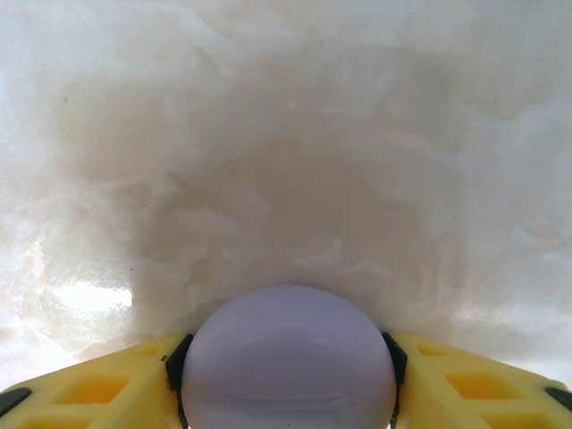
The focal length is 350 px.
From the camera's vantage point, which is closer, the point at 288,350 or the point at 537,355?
the point at 288,350

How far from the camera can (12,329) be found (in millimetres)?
90

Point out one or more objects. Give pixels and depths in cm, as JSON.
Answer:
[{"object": "purple case", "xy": [289, 357], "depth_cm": 7.3}]

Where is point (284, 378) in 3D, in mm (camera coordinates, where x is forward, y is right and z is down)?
(73, 0, 33)

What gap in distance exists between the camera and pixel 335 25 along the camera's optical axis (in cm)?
6.8

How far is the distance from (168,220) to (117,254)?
0.051 ft

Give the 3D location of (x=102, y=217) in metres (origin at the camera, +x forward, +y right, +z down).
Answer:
(0.080, -0.042, 0.000)

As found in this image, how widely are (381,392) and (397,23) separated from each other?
0.08m

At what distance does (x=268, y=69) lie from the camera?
0.232ft

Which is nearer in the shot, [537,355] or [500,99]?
[500,99]

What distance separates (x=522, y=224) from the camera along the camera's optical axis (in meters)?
0.08

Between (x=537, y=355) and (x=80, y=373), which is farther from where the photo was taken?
(x=537, y=355)

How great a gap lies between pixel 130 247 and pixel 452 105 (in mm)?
79

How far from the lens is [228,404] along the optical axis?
74 millimetres

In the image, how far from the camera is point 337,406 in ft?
0.24

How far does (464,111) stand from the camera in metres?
0.07

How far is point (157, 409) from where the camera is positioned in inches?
2.70

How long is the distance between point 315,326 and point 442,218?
39mm
